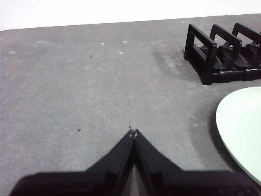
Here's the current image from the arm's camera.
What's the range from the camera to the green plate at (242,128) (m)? Estimated at 0.250 meters.
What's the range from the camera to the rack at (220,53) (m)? Estimated at 0.381 meters.
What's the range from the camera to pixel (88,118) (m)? Estimated at 0.281 meters.
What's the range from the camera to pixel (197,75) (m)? Estimated at 0.371 meters.
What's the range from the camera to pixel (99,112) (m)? Estimated at 0.290 meters.
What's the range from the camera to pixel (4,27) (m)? Estimated at 0.630 meters.
